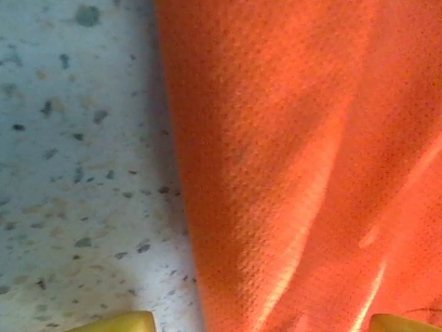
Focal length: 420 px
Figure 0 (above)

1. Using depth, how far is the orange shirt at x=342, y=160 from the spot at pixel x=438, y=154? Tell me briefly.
I'd say 33mm.
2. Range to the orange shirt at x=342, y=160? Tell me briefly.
About 91mm.
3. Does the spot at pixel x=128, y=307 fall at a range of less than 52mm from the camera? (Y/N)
N.
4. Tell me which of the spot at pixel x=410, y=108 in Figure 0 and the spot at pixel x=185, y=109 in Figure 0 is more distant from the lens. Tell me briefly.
The spot at pixel x=410, y=108 in Figure 0 is deeper.
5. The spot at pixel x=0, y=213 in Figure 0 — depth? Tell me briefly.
It's 74mm away.
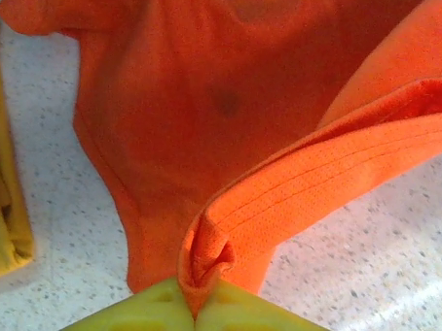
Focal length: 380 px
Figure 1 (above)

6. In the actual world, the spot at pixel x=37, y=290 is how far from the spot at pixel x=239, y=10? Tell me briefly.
Approximately 283mm.
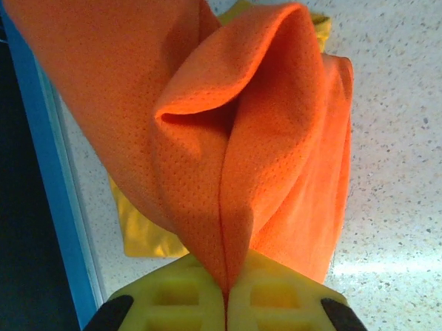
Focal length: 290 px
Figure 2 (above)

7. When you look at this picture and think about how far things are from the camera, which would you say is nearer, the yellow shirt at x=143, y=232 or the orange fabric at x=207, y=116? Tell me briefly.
The orange fabric is the nearer one.
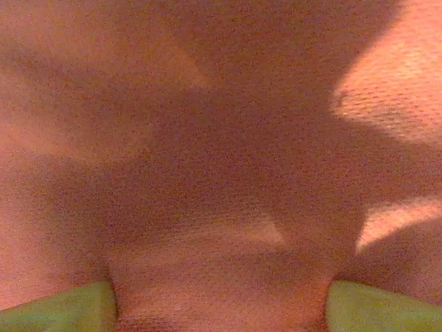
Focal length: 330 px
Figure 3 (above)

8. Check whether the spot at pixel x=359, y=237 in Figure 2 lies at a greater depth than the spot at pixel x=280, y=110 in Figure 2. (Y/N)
Y.
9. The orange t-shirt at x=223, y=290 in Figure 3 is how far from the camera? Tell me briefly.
Somewhere near 90mm.
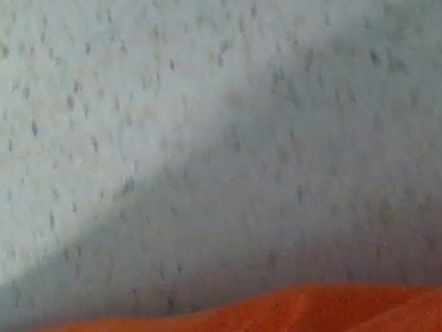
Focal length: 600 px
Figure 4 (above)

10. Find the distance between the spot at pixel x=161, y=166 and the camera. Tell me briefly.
I'd say 208mm.
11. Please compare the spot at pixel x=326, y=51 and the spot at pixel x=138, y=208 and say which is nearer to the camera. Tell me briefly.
The spot at pixel x=326, y=51 is closer.
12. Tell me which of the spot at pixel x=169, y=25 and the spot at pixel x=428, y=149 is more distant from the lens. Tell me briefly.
I'd go with the spot at pixel x=169, y=25.
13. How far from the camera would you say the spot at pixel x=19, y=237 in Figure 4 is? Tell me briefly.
I'd estimate 242mm.
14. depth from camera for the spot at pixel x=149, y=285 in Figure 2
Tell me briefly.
69mm, roughly.
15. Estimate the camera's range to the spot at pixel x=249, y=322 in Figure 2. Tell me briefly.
Maybe 56mm.
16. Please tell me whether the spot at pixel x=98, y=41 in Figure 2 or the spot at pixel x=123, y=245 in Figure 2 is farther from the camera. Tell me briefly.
The spot at pixel x=123, y=245 in Figure 2, by depth.
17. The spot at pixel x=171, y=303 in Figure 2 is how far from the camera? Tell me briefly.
73mm.
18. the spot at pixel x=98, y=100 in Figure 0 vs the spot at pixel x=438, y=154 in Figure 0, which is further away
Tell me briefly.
It would be the spot at pixel x=438, y=154 in Figure 0.
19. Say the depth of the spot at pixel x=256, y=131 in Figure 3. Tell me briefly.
It's about 81mm away.
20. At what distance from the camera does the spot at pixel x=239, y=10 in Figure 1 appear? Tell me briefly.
Somewhere near 317mm.
